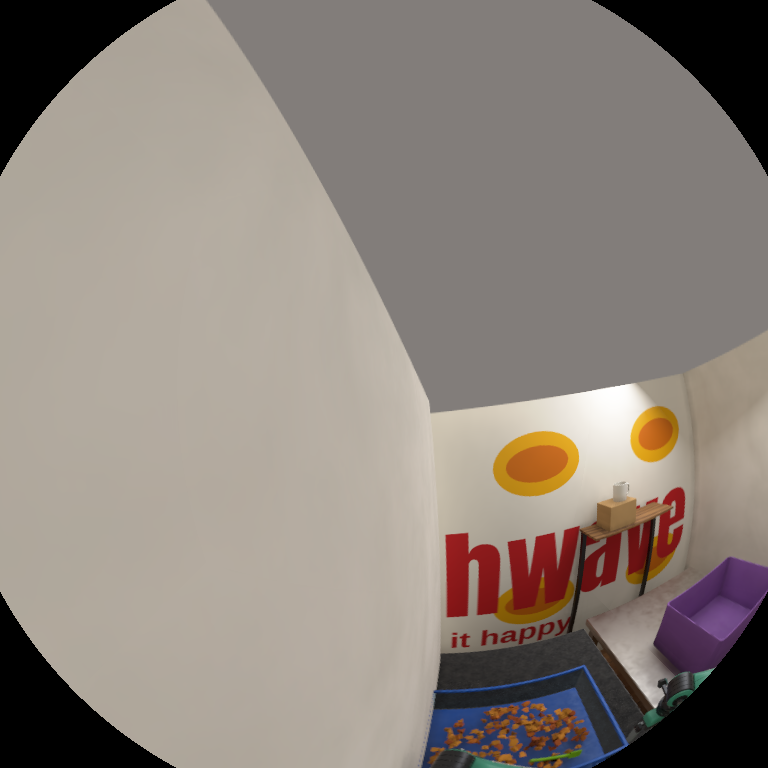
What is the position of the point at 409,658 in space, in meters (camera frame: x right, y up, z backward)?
(0.041, -0.438, -0.254)

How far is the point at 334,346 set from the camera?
7.06 inches

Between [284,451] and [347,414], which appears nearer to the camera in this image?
[284,451]

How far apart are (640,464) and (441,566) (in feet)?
5.158

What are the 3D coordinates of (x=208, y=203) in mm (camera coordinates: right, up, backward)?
(-65, 67, -66)

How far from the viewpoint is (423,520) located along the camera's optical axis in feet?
1.805

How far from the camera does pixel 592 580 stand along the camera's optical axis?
1.049m

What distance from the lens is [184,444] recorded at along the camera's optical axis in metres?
0.058

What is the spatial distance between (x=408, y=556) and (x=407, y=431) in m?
0.213

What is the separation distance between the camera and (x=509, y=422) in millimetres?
1497

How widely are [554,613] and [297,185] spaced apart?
2.339 meters

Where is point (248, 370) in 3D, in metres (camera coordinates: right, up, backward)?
(-0.051, 0.005, -0.091)

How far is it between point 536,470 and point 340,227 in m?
1.674

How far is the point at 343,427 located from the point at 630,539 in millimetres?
2255

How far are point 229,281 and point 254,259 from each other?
2.2cm

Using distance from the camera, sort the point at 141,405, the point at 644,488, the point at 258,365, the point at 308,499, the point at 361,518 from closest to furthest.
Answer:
the point at 141,405 < the point at 258,365 < the point at 308,499 < the point at 361,518 < the point at 644,488

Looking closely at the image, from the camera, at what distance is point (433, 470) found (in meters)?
1.026

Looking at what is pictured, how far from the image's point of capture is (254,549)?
74mm

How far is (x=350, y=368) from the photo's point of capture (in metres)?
0.207

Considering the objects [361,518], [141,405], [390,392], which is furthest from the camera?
[390,392]

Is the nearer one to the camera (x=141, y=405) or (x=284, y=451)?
(x=141, y=405)

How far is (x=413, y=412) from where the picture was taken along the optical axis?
0.573m
